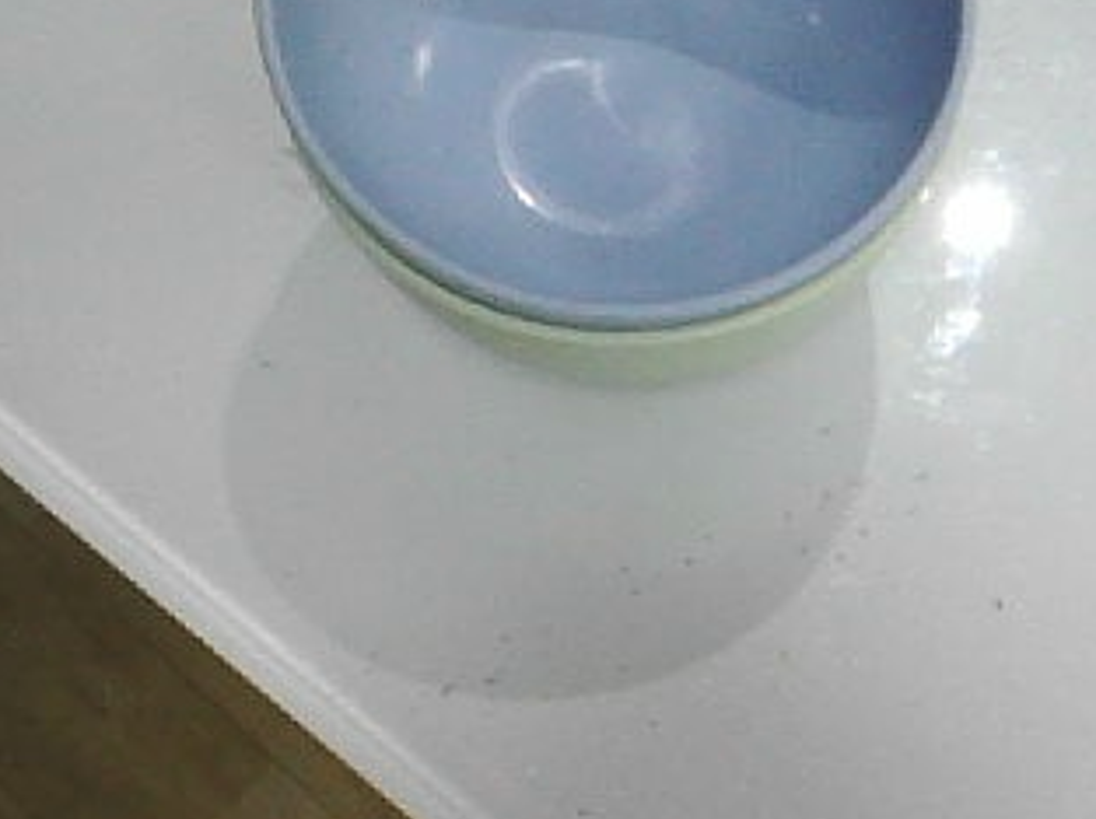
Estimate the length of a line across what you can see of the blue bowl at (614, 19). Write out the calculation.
Real span ≈ 13.1 cm
Edges: (264, 43), (964, 43)
Span in the image = 964 - 264 = 700 px
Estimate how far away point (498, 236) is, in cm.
36.3
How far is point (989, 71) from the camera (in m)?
0.409
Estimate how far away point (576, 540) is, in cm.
36.6
